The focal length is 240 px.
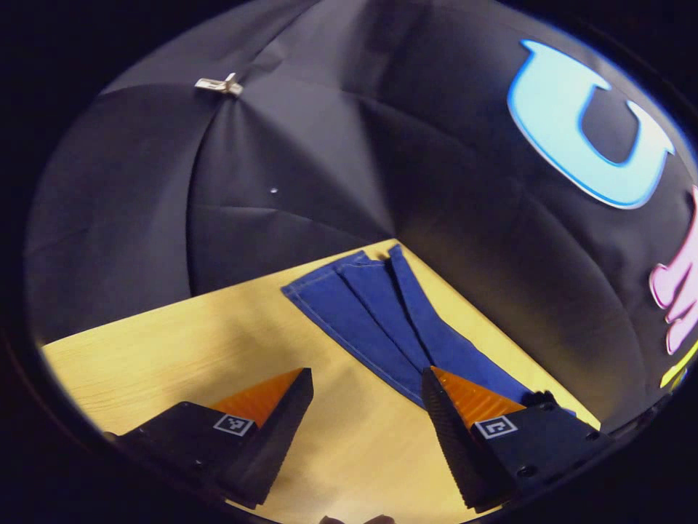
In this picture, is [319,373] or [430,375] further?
[319,373]

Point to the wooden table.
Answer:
(197,342)

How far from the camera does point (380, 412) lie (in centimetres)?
20.4

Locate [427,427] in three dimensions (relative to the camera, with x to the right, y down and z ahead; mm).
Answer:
(85, 221, 195)

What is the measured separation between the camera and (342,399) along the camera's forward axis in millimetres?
209

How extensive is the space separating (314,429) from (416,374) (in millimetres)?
154

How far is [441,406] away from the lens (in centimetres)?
8.6

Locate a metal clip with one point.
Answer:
(219, 86)

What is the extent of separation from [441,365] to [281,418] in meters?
0.27

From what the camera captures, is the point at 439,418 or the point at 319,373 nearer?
the point at 439,418

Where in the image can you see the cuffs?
(342, 270)

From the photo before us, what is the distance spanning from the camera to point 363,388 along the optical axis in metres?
0.23

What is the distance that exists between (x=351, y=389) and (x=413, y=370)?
91 millimetres

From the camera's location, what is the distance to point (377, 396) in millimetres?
222

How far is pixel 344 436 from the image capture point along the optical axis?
170mm

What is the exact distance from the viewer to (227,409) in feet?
0.25

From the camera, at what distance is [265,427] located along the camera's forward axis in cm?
6.8

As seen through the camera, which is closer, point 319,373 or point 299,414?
point 299,414

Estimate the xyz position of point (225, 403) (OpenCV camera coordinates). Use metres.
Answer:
(-0.063, 0.077, 0.082)

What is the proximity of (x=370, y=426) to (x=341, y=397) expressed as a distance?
0.05m
